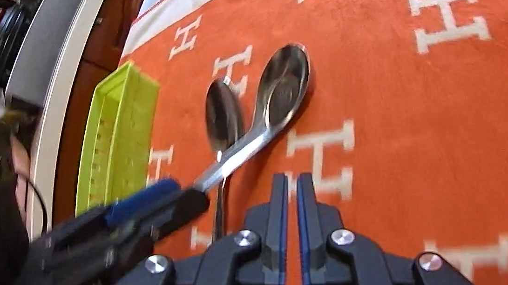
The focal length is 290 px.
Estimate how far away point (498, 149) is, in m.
0.114
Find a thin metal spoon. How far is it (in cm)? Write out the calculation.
Location: (285, 79)
Endpoints: (228, 175), (305, 50)
Size in pixels = sqrt((305 - 228)^2 + (175 - 50)^2) = 147 px
Actual size ≈ 9.5 cm
Distance from the camera = focal length * actual size / size in pixels = 290 * 9.5 / 147 = 18.7 cm
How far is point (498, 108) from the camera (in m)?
0.119
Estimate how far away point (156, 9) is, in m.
0.394
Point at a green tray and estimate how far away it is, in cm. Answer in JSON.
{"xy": [114, 159], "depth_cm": 23.6}
